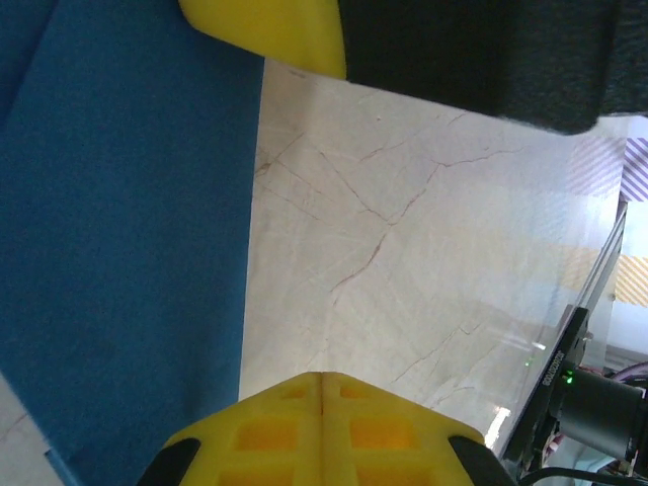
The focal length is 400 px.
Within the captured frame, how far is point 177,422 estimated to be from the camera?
0.09 metres

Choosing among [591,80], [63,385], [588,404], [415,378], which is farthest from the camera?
[588,404]

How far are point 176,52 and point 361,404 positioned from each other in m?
0.07

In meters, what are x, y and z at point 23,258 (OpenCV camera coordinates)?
(-0.046, 0.002, 0.062)

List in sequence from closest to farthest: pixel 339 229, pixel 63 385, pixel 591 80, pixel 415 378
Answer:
1. pixel 591 80
2. pixel 63 385
3. pixel 339 229
4. pixel 415 378

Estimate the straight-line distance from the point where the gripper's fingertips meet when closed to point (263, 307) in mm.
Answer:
25

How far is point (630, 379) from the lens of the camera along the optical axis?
0.39 meters

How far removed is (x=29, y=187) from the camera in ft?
0.20

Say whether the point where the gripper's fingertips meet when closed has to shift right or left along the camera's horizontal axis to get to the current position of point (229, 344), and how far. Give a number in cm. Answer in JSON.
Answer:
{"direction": "left", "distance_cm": 2.2}

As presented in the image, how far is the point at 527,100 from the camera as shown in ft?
0.17

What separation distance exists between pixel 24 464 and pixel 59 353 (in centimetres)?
2.0

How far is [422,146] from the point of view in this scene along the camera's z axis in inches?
5.51

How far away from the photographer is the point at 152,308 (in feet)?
0.26

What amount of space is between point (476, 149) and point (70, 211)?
0.514 ft

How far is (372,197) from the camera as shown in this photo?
0.12 metres

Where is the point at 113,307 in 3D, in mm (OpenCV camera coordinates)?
(-38, 12, 74)

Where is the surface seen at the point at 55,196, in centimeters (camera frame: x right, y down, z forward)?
(-4.2, -0.8, 6.3)

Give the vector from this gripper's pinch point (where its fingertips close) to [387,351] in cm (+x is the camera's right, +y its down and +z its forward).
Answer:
(2.5, 0.5, 5.7)

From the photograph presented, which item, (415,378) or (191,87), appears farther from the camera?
(415,378)

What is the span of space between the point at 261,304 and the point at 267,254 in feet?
0.04

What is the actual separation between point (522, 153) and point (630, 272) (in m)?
0.52

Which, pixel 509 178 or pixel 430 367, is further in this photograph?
pixel 509 178

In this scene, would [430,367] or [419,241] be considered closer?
[419,241]

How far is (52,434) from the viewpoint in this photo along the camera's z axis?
0.229 feet

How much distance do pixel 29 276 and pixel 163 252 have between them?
0.074 ft

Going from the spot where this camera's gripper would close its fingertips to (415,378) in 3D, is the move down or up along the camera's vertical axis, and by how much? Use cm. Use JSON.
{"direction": "down", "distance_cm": 2.3}

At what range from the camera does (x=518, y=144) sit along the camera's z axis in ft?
0.68
